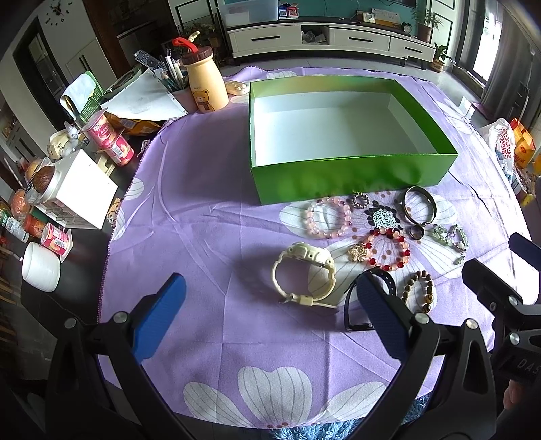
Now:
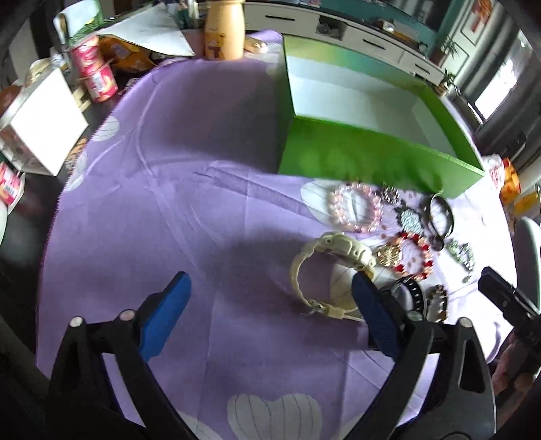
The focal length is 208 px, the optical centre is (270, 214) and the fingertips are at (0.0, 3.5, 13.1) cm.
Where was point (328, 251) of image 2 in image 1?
[295, 257]
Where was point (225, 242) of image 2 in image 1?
[230, 261]
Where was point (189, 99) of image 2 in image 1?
[192, 155]
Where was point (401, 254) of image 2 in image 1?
[372, 249]
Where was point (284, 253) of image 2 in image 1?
[270, 263]
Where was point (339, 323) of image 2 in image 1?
[317, 310]
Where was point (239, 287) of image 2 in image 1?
[241, 290]
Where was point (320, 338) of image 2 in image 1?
[303, 323]
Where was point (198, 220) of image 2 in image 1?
[210, 248]
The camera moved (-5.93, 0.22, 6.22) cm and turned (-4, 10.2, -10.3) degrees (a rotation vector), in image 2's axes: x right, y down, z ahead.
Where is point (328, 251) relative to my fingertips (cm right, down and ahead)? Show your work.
Same point in image 1: (295, 257)
Lens distortion: small
Corrected for the turn = (295, 257) rotated by (4, -10.2, 10.3) degrees = (251, 242)
Disparity in x = 251 − 328 = -77 px
Pixels from centre = 251 − 270 = -19 px
Depth = (focal length × move right − pixels from centre × move ahead) / disparity = (208 × (-5.93) − (-19) × 6.22) / (-77) = (-1233.44 − (-118.18)) / (-77) = -1115.26 / (-77) = 14.5 cm
Right of the camera ≈ 4.2 cm
Down from the camera ≈ 2.7 cm
Offset = (right, down, depth) − fingertips = (4.2, 2.7, 14.5) − (0.0, 3.5, 13.1) = (4.2, -0.8, 1.4) cm
If I closed now, would that point be between the fingertips? maybe
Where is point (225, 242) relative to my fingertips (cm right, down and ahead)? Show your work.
Same point in image 1: (230, 261)
Lens distortion: small
Corrected for the turn = (230, 261) rotated by (4, -10.2, 10.3) degrees = (184, 237)
Disparity in x = 184 − 225 = -41 px
Pixels from centre = 184 − 270 = -86 px
Depth = (focal length × move right − pixels from centre × move ahead) / disparity = (208 × (-5.93) − (-86) × 6.22) / (-41) = (-1233.44 − (-534.92)) / (-41) = -698.52 / (-41) = 17.0 cm
Right of the camera ≈ -3.8 cm
Down from the camera ≈ 2.4 cm
Offset = (right, down, depth) − fingertips = (-3.8, 2.4, 17.0) − (0.0, 3.5, 13.1) = (-3.8, -1.1, 3.9) cm
If I closed now, would that point be between the fingertips? no
